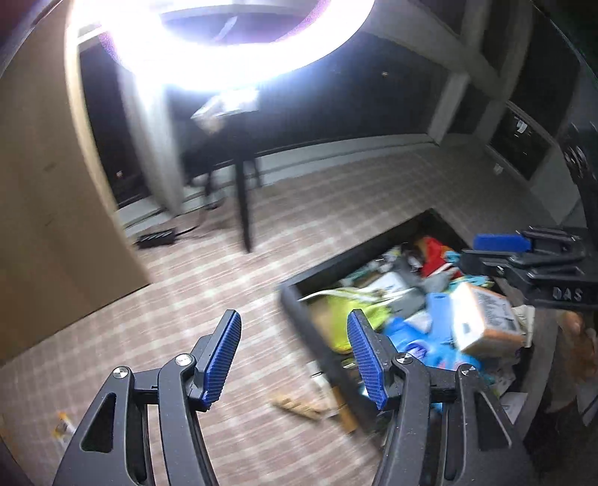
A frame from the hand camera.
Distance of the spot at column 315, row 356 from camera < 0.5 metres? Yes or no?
yes
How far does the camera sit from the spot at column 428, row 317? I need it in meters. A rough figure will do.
0.22
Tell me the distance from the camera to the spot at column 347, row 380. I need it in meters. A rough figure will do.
0.19
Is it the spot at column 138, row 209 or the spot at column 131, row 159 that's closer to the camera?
spot at column 131, row 159
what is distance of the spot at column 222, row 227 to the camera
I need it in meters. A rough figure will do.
0.34
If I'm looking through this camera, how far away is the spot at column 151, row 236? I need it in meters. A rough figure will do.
0.30
